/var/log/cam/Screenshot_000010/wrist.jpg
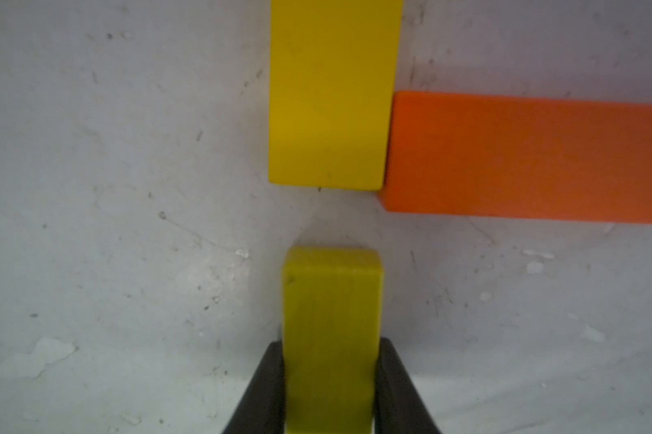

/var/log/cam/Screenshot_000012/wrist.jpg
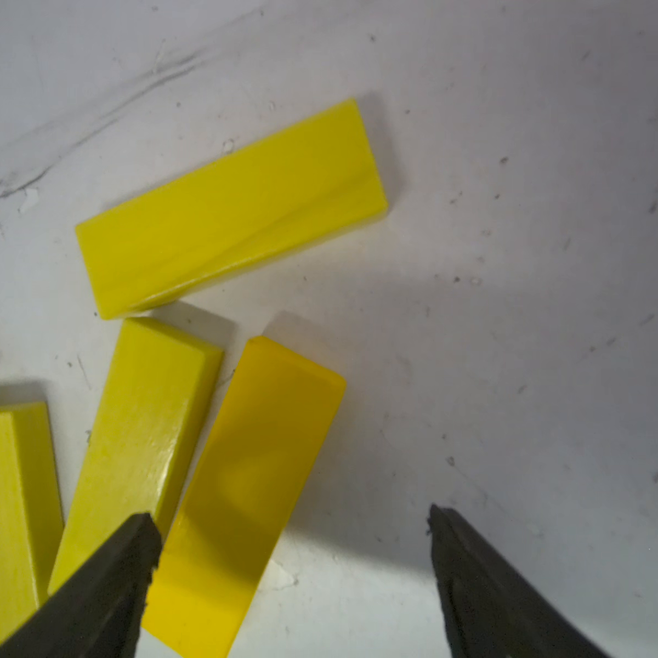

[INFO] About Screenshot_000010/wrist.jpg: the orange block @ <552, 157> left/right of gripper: Right.
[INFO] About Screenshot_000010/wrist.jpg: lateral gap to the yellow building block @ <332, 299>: 1 mm to the right.
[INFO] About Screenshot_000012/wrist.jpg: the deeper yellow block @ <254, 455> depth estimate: 104 mm.
